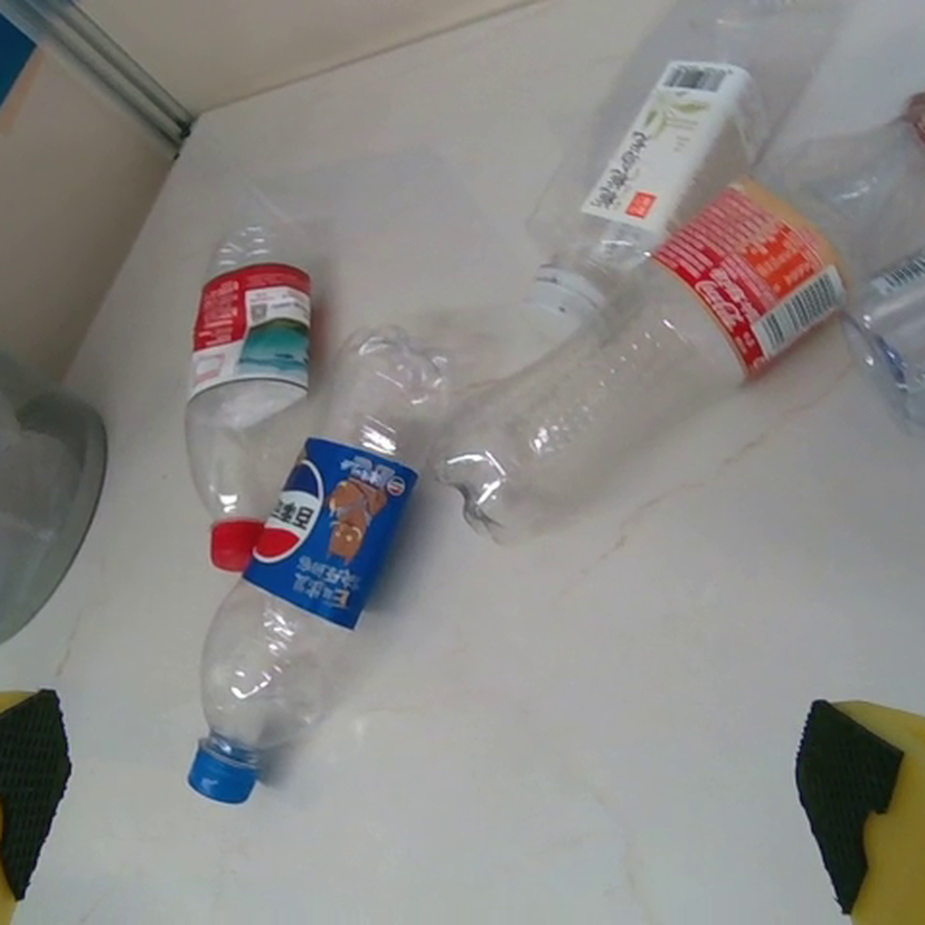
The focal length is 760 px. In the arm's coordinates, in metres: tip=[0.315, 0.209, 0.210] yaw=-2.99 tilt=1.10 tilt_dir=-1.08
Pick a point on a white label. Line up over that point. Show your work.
White label: at (677, 135)
Going straight down, the gripper lands at: (770, 834)
Gap right in the picture ≈ 0.028 m (measured parallel to the ground, though from here the point appears left of the landing spot)
Gap up in the picture ≈ 0.258 m
Picture right, in the arm's axes = (cos(yaw), sin(yaw)) = (cos(-2.99), sin(-2.99)) = (-0.989, -0.151)
Picture up, in the arm's axes = (-sin(yaw), cos(yaw)) = (0.151, -0.989)
Move = gap right × picture right + gap up × picture up = 0.028 × (-0.989, -0.151) + 0.258 × (0.151, -0.989) = (0.011, -0.259) m
Goal = tip + move = (0.315, 0.209) + (0.011, -0.259) = (0.326, -0.050) m
Distance to move = √(0.011² + (-0.259)²) = 0.259 m
Lined up before moving (within 0.02 m)? 0.259 ≥ 0.02, so no
